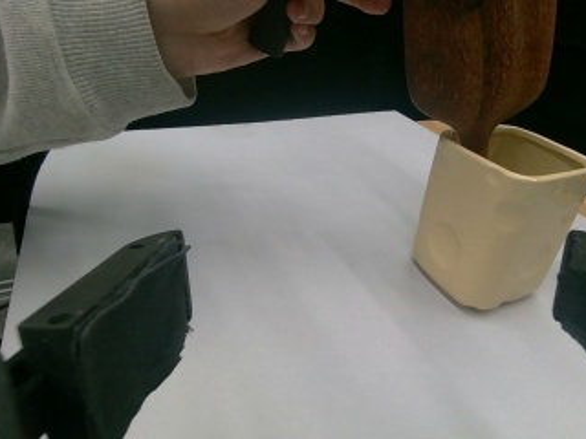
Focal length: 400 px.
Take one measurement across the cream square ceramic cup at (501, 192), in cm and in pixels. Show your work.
Actual span ≈ 13.3 cm
Edge pixels: (455, 299), (527, 133)
Apparent span = √((527 − 455)² + (299 − 133)²) = 181 px
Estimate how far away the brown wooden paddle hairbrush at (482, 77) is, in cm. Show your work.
Actual span ≈ 8.4 cm
Edge pixels: (407, 77), (546, 77)
Apparent span = 546 − 407 = 139 px
Distance = focal length × actual span / apparent span = 400 × 8.4 / 139 = 24.2 cm
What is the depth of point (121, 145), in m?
0.452
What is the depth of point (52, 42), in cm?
21.5
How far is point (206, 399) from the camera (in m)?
0.209
